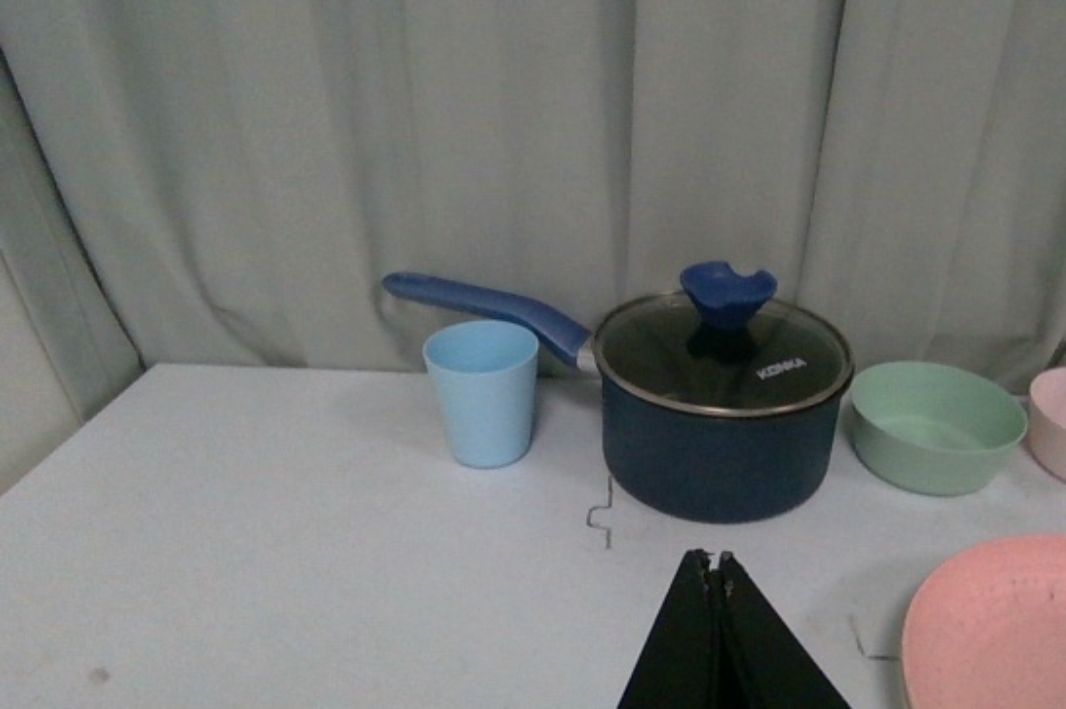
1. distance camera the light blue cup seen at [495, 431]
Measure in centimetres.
53 cm
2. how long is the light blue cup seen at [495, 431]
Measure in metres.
0.10 m
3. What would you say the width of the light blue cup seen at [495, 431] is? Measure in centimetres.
6 cm
